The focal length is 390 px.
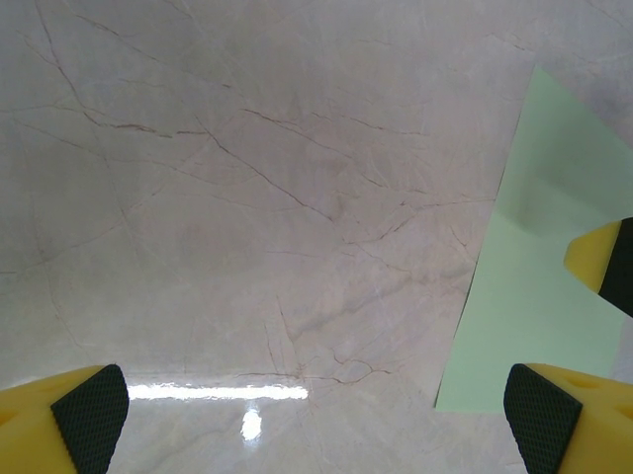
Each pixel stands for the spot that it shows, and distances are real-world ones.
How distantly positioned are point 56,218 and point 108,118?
1.33 inches

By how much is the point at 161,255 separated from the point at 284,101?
0.07 m

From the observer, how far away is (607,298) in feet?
0.56

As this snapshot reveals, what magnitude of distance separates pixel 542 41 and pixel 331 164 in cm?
15.2

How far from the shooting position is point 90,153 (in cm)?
11.5

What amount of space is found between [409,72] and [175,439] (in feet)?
0.58

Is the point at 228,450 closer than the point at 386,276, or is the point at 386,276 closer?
the point at 228,450

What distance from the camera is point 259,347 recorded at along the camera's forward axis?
152 millimetres

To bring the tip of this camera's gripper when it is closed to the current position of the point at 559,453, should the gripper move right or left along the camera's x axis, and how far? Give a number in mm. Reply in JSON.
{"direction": "right", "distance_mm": 47}

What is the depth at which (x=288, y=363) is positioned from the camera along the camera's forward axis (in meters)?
0.16

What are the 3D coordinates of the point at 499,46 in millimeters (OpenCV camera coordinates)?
(96, -97, 195)

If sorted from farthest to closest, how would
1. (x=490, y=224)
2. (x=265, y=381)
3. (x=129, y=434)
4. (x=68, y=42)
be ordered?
(x=490, y=224) → (x=265, y=381) → (x=129, y=434) → (x=68, y=42)

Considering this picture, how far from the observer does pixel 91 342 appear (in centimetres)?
12.3

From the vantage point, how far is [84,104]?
113 mm

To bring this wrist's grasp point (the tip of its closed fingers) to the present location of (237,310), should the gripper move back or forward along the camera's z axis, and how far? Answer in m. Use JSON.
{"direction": "forward", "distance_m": 0.053}

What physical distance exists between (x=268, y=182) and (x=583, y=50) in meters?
0.22

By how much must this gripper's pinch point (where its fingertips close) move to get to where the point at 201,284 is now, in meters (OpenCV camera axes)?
(-0.040, -0.019, 0.045)

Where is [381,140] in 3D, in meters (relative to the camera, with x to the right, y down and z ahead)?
(0.030, -0.042, 0.167)

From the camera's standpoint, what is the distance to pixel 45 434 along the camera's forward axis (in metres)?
0.07

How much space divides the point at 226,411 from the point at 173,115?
0.11 metres

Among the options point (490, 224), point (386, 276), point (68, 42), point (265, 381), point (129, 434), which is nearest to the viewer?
point (68, 42)

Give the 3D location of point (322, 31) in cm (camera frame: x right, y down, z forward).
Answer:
(0.5, -7.9, 14.7)

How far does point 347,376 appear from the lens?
17.6cm

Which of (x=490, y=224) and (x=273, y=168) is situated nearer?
(x=273, y=168)

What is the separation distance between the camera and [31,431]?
0.209 ft

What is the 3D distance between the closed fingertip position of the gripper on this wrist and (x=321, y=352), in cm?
7.6

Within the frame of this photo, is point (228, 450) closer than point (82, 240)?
No
